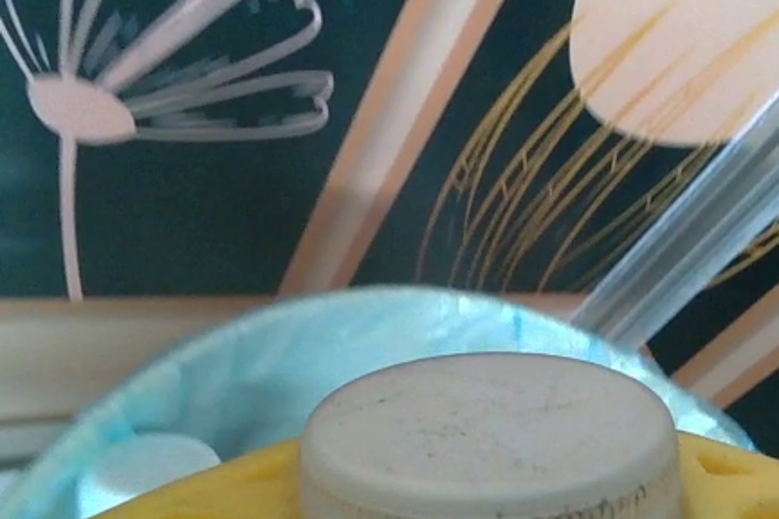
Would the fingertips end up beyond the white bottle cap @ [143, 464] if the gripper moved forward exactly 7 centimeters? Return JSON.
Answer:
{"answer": true}
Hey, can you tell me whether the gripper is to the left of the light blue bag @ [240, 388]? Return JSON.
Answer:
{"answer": false}
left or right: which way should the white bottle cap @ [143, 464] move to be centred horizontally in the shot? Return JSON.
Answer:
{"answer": "right"}
